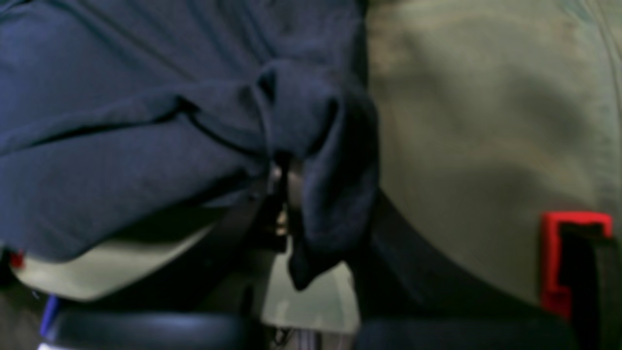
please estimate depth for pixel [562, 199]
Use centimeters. 13.6cm
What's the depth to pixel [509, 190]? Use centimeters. 14.2cm
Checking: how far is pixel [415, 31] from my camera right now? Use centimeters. 15.4cm
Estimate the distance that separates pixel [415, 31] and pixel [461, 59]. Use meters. 0.031m
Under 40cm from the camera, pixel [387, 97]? yes
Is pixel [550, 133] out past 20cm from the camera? no
